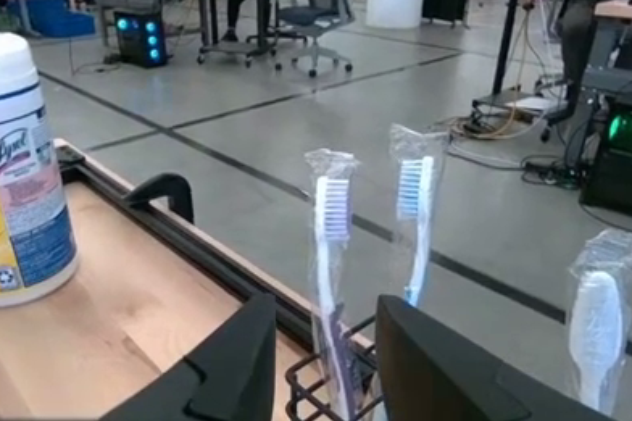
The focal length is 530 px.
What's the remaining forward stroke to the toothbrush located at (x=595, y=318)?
It's 57 mm.
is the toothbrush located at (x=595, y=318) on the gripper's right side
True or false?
True
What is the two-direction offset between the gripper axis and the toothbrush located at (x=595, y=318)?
It's 96 mm right and 35 mm down in the gripper's frame.
